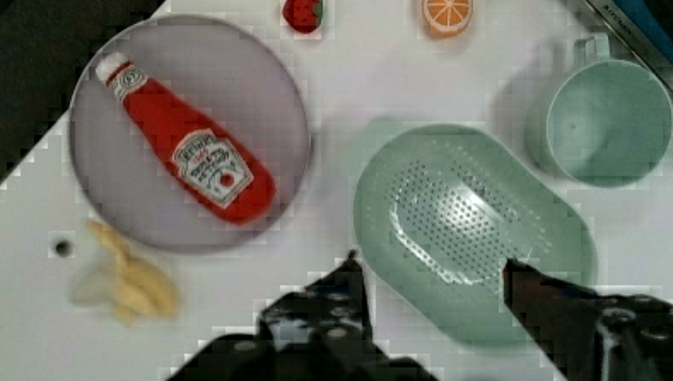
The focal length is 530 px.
Q: Estimate the camera's range to the spot at (581,316).
A: roughly 13.3cm
Q: Tell me the distance from the viewpoint to the strainer near (468,229).
A: roughly 55.0cm
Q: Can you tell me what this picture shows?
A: A dark gripper reaches over a white surface with a red bottle on a round grayish plate, a pale green strainer, a green cup, a yellow banana-like item, and small strawberry and orange-slice pieces.
Q: depth of the spot at (518,228)
A: roughly 54.5cm
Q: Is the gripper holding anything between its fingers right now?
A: No, it's empty.
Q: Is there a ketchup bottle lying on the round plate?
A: Yes, a red ketchup bottle with a white cap is lying on the plate.
